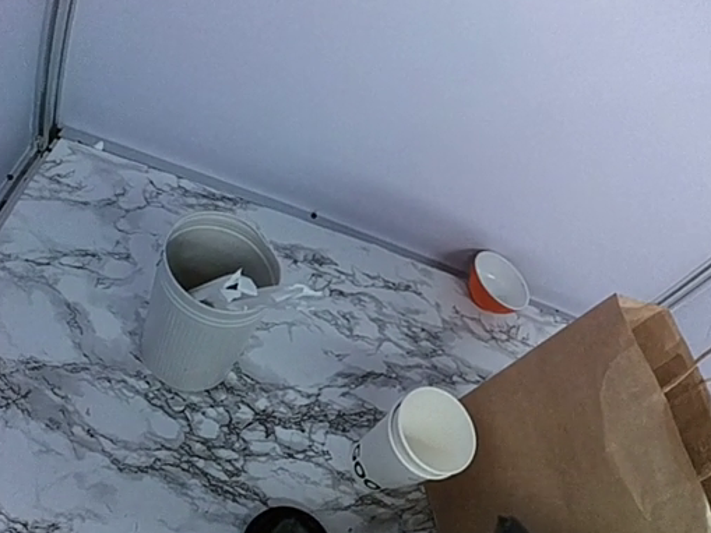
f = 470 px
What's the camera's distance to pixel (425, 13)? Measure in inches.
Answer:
19.8 inches
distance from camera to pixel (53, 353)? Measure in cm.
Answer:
40.2 centimetres
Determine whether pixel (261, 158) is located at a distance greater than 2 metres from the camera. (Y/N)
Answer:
N
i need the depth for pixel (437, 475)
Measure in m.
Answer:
0.391 metres
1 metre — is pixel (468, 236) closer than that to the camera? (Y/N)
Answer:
Y
